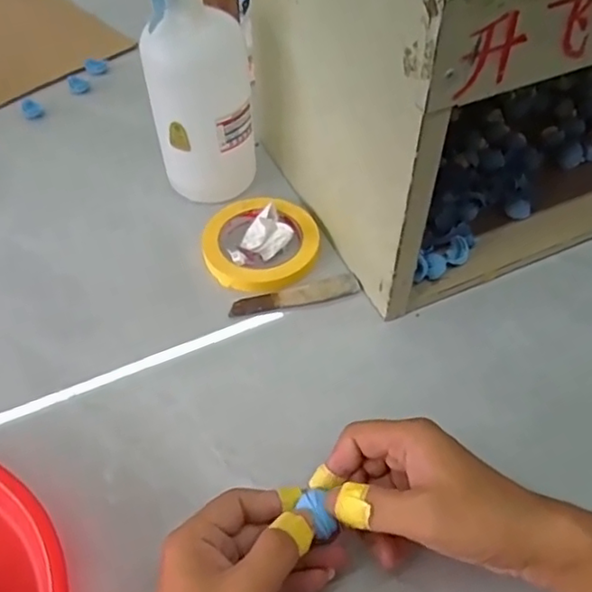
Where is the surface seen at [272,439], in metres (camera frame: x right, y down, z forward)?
(-0.018, 0.110, 0.464)

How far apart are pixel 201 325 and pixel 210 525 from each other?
208 millimetres

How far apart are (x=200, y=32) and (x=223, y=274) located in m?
0.206

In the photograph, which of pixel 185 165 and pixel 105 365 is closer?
pixel 105 365

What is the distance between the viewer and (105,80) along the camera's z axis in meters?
0.745

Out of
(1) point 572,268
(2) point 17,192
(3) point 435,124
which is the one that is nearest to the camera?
(3) point 435,124

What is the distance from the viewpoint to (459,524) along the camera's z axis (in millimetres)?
332

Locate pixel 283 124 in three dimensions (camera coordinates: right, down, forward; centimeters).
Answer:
(-1.2, -17.0, 60.1)

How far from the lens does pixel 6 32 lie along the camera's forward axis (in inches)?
32.47

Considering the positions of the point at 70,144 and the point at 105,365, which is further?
the point at 70,144

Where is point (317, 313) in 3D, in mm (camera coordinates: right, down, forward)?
(19, 15, 528)

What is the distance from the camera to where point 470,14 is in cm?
32.5

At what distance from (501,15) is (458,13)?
0.101ft

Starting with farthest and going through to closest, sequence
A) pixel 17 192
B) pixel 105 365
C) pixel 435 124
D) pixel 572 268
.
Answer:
pixel 17 192
pixel 572 268
pixel 105 365
pixel 435 124

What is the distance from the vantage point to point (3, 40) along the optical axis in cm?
81.6

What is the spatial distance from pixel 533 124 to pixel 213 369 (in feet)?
1.441

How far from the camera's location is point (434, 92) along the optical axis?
354mm

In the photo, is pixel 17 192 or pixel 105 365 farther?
pixel 17 192

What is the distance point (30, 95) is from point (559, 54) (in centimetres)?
61.1

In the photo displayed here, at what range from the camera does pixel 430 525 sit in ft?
1.095

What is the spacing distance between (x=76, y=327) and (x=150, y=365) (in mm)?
86

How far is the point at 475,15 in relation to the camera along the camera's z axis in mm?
328

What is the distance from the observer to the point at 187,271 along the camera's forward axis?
566mm
